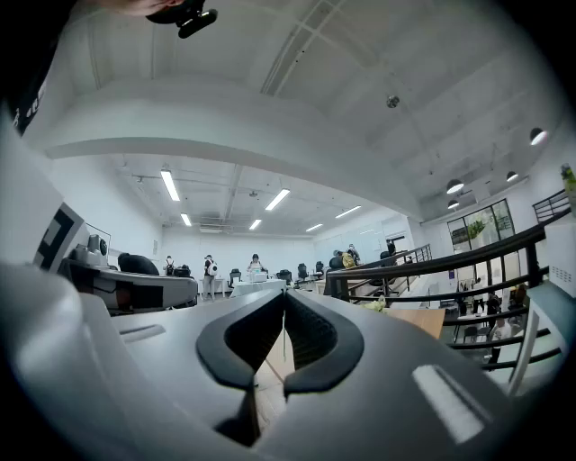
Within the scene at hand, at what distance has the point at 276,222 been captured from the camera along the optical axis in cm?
730.5

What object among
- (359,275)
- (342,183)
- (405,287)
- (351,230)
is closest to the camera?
(359,275)

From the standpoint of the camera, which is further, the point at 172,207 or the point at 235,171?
the point at 172,207

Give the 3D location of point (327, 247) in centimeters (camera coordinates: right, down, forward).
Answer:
(208.7, 109.2, 704.8)

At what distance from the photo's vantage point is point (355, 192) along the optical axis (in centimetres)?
223.7

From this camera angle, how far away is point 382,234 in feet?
16.86

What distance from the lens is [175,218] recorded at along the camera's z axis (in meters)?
5.38

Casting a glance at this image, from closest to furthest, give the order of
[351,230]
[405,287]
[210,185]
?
[405,287], [210,185], [351,230]

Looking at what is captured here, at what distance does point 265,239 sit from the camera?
23.264 feet

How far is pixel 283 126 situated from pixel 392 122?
9.183ft

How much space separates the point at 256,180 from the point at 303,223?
3962 millimetres

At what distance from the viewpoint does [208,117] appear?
109.8cm

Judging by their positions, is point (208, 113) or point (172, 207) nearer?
point (208, 113)

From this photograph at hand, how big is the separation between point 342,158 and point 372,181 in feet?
3.04

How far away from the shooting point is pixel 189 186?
11.809 feet

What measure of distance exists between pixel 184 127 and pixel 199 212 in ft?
16.97

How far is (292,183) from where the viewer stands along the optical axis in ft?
14.75

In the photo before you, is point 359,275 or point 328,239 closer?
point 359,275

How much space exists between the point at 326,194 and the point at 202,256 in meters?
6.15

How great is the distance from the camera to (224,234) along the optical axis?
628.2 cm

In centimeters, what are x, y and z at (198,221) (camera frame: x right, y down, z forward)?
(-423.7, -26.9, 574.3)

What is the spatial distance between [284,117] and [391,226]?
579.5cm

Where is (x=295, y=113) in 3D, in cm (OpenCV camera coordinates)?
(12.3, -182.6, 182.3)
